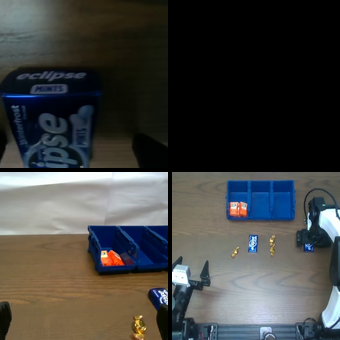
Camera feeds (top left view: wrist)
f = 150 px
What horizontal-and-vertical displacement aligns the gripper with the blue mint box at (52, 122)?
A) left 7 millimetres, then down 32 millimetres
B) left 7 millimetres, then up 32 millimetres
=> B
